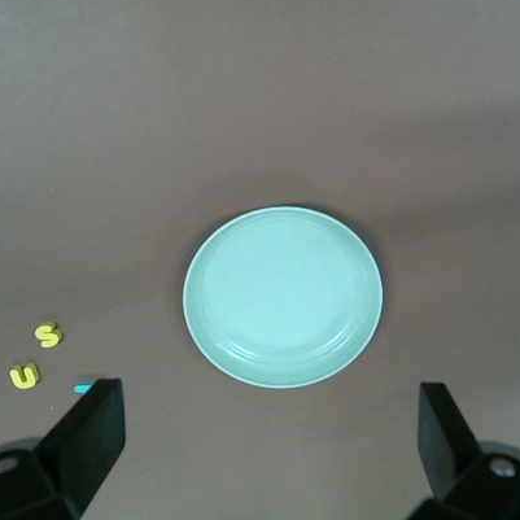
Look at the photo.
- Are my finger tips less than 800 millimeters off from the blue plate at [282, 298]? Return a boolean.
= True
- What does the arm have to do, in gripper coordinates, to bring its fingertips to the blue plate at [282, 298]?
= Left: 14 millimeters / down: 73 millimeters / forward: 352 millimeters
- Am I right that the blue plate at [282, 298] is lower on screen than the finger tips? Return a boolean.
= False
